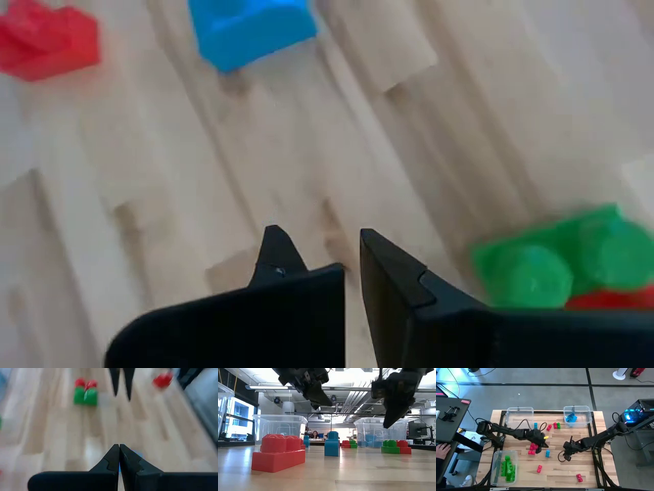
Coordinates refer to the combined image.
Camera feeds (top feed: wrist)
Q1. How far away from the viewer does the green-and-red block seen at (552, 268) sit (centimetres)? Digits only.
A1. 12.5

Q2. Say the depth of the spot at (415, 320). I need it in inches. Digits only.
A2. 2.2

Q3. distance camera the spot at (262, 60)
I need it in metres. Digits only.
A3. 0.199

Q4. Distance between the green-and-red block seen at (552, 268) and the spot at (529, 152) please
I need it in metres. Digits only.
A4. 0.063

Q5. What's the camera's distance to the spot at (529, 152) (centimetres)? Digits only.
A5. 16.4

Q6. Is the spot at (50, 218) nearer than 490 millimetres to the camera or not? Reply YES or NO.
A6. YES

